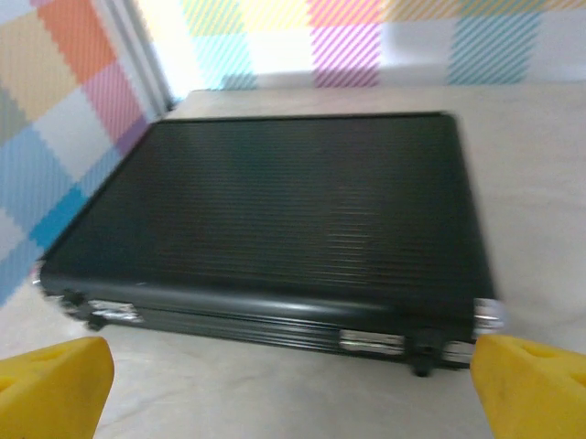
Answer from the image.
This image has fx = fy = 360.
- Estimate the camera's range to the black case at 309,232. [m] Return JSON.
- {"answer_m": 0.228}
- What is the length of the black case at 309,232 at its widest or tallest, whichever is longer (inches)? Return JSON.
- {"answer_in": 11.3}
